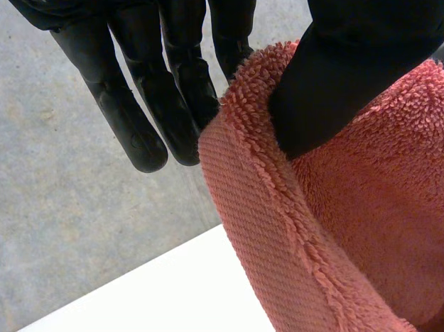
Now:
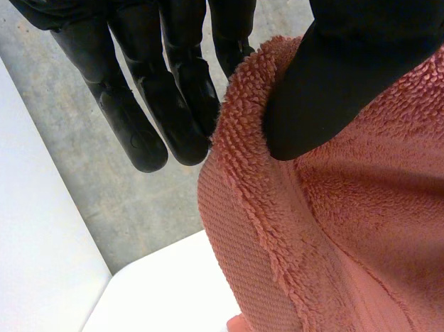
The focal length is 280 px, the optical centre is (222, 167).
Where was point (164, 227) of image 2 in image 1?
[39, 297]
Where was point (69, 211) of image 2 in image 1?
out of view
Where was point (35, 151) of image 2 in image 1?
out of view
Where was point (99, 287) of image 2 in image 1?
out of view
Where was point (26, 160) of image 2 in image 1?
out of view
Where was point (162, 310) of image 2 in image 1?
out of view
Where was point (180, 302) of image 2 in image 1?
out of view
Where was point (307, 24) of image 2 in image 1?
hidden
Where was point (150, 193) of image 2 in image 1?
[24, 262]
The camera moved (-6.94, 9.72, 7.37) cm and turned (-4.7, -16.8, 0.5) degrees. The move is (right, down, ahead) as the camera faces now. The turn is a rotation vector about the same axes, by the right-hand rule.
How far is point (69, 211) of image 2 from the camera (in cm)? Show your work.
In image 1: out of view, so can't triangulate
Depth by eye ≈ 56.8 cm
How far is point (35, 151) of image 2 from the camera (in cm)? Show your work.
In image 1: out of view, so can't triangulate
Depth by eye ≈ 54.2 cm
